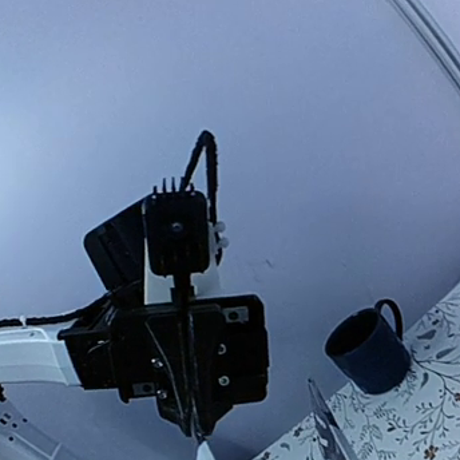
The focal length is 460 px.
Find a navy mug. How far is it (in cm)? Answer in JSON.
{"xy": [363, 347], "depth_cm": 54.7}
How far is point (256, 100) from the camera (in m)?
0.631
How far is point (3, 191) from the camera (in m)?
0.583
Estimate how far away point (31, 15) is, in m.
0.538
